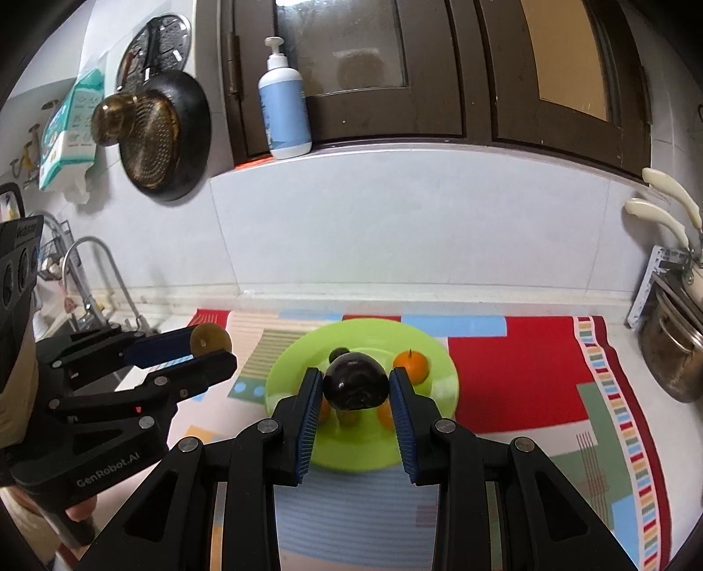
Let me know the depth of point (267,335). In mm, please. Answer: Maybe 395 mm.
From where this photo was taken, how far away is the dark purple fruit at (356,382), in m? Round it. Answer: Depth: 0.11 m.
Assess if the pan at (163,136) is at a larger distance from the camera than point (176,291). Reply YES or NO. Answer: NO
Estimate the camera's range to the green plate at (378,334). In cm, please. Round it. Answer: About 36 cm.
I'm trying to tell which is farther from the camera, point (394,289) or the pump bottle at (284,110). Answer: Point (394,289) is further away.
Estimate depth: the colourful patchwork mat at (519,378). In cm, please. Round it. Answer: It's 28 cm away.
